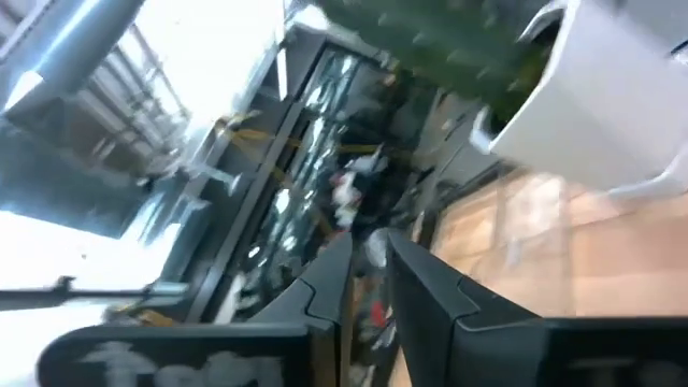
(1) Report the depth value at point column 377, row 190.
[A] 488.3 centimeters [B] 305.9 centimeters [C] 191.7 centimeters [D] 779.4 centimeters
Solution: [A] 488.3 centimeters
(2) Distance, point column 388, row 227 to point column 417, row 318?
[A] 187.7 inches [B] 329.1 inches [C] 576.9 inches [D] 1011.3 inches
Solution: [A] 187.7 inches
